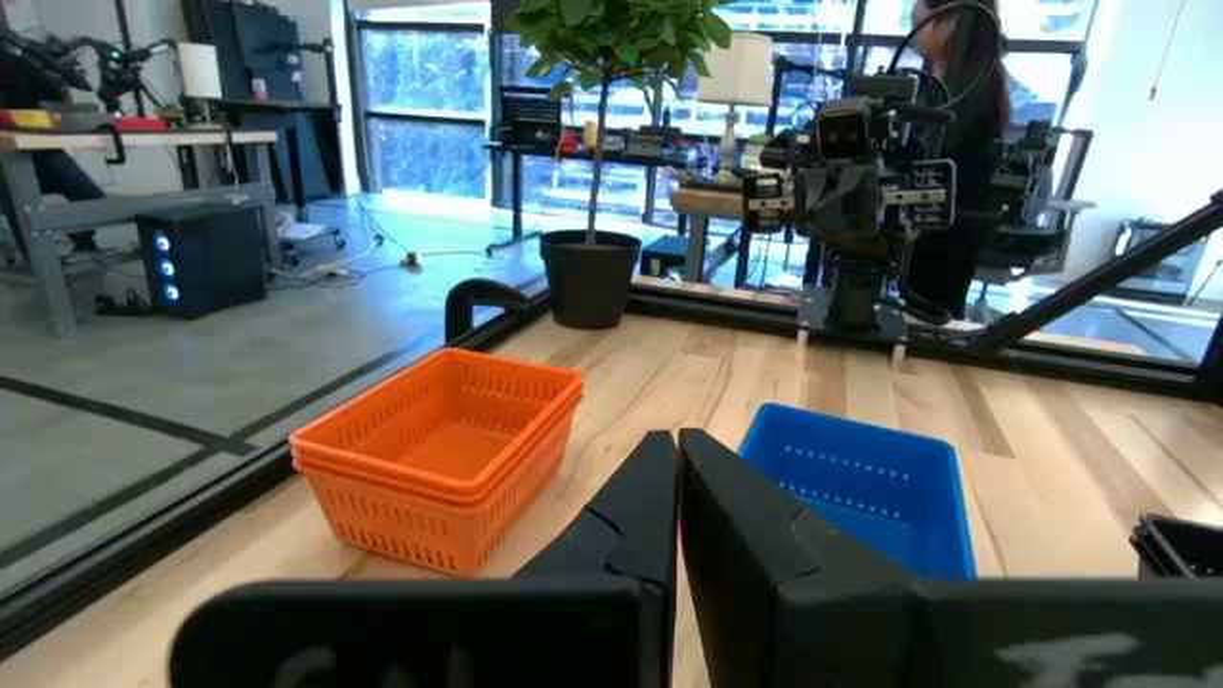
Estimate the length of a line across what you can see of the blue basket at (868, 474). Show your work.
Real size ≈ 13.0 cm
Edges: (761, 411), (967, 528)
Size in the image = √((967 − 761)² + (528 − 411)²) = 237 px
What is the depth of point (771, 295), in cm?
88.4
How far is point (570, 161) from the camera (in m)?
4.59
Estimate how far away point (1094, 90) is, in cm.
388.8
